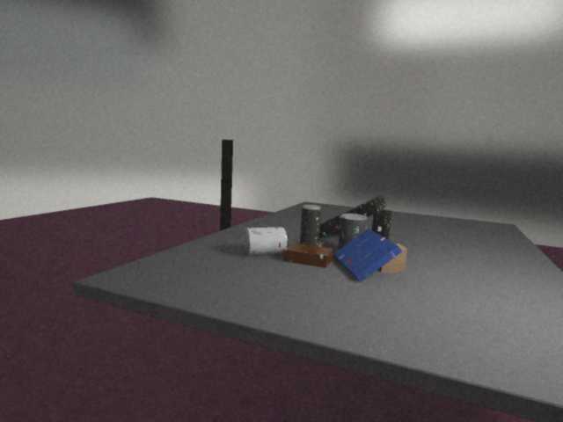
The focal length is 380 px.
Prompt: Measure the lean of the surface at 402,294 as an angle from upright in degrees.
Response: 90

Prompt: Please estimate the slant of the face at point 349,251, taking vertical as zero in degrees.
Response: 53

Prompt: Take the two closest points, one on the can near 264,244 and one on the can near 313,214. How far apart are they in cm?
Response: 4.7

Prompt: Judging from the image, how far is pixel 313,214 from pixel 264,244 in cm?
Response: 15.7

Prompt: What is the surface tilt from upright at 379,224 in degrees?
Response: 0

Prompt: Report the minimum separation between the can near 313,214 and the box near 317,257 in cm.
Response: 0.9

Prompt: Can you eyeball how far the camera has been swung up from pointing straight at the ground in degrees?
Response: 80

